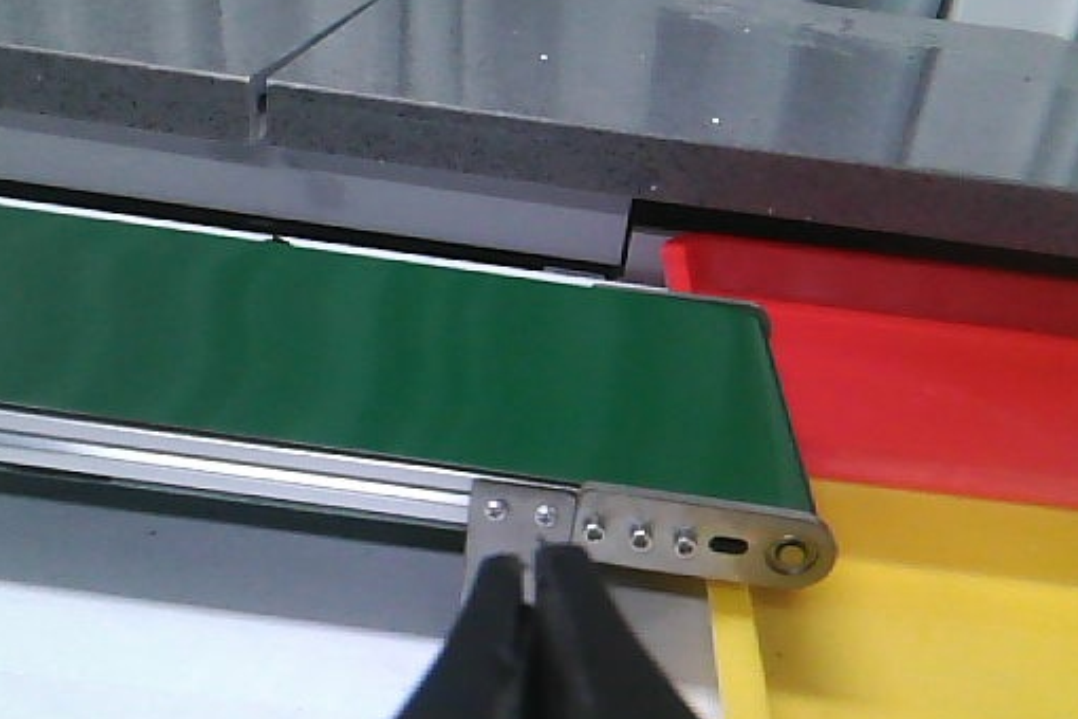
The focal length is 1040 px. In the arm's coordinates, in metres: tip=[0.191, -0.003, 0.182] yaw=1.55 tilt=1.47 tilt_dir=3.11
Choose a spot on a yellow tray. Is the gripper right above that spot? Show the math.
Yellow tray: at (996, 692)
Spot straight below the gripper: below the picture
Offset right in the picture ≈ 0.173 m
Offset up in the picture ≈ 0.179 m
Picture right, in the arm's axes = (cos(yaw), sin(yaw)) = (cos(1.55), sin(1.55)) = (0.021, 1.000)
Picture up, in the arm's axes = (-sin(yaw), cos(yaw)) = (-1.000, 0.021)
Move = offset right * picture right + offset up * picture up = 0.173 * (0.021, 1.000) + 0.179 * (-1.000, 0.021) = (-0.175, 0.177) m
Goal = tip + move = (0.191, -0.003) + (-0.175, 0.177) = (0.016, 0.174) m
Length of the move = sqrt((-0.175)^2 + 0.177^2) = 0.249 m
Lined up (within 0.02 m)? 0.249 >= 0.02, so no
